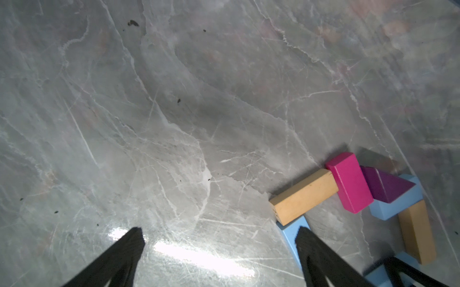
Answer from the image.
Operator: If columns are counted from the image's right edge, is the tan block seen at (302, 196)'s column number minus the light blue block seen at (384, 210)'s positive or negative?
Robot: positive
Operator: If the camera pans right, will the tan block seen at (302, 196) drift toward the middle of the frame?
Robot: yes
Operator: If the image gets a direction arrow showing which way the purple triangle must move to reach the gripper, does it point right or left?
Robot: left
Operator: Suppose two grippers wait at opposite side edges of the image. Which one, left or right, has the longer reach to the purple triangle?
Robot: left
